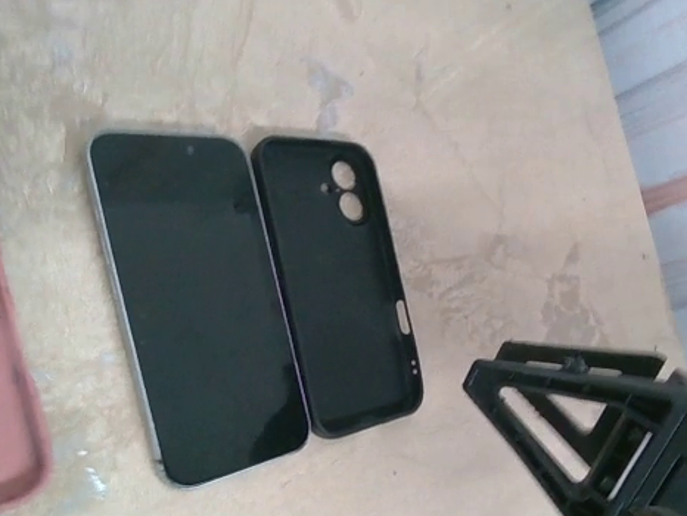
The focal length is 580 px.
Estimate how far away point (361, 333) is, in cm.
30.0
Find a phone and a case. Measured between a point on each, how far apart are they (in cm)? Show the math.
Phone: pixel (190, 301), depth ≈ 24.0 cm
Case: pixel (338, 288), depth ≈ 29.5 cm
Offset across the image ≈ 5.9 cm
Depth offset = 29.5 - 24.0 = 5.5 cm
Total distance = √(offset across the image² + depth offset²) = √(5.9² + 5.5²) = 8.1 cm
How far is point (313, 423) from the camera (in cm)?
27.0
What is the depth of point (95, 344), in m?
0.219
